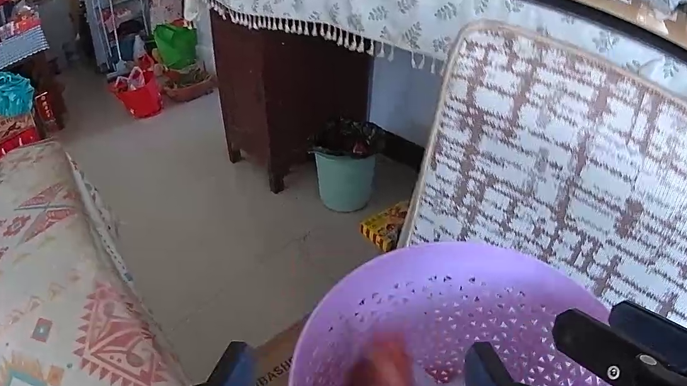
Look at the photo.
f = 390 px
<question>Exceeds 16 inches in width: the teal bin at pixel (344, 176)?</question>
<answer>no</answer>
<question>I'd like to know which is nearer the camera: the teal bin at pixel (344, 176) or the brown-and-white weave at pixel (557, 156).</question>
<answer>the brown-and-white weave</answer>
